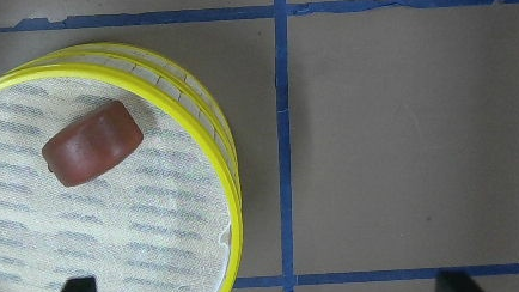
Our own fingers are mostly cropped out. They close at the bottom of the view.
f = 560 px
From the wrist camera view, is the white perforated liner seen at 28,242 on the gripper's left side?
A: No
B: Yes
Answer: B
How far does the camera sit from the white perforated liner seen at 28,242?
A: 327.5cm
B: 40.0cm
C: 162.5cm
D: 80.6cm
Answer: B
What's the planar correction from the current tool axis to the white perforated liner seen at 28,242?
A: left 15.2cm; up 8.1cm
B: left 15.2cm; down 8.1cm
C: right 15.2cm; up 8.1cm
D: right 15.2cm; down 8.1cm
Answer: B
